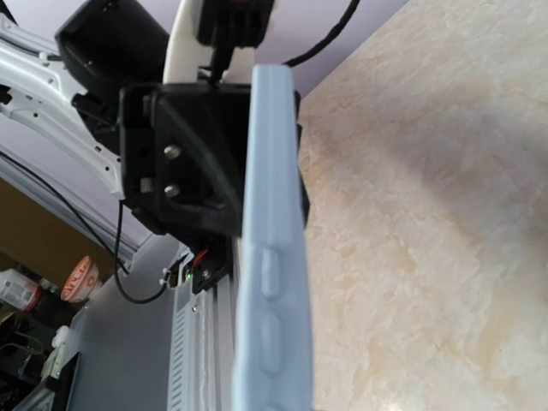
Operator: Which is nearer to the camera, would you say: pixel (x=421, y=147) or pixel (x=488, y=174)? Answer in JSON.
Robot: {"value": "pixel (x=488, y=174)"}
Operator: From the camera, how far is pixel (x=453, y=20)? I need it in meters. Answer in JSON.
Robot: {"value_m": 0.517}
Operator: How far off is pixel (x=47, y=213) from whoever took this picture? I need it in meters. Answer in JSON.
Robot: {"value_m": 1.619}
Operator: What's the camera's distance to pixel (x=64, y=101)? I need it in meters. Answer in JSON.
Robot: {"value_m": 0.350}
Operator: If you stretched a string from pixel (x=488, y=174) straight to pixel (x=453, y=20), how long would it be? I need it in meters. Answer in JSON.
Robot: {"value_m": 0.289}
